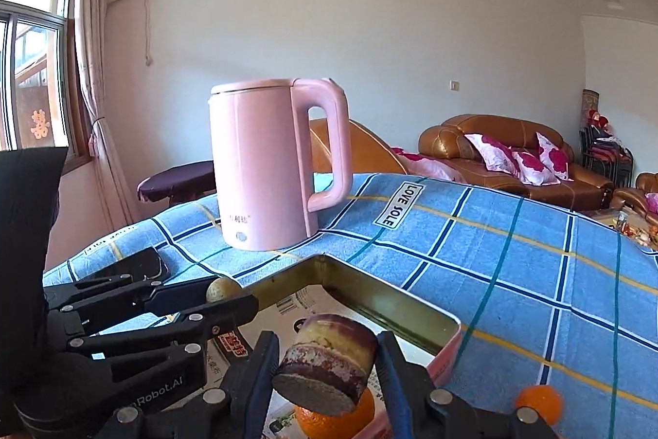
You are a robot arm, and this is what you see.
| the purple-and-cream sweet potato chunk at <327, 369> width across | 3 cm. |
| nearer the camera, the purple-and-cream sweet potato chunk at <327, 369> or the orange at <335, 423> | The purple-and-cream sweet potato chunk. |
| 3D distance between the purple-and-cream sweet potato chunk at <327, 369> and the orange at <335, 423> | 7 cm. |
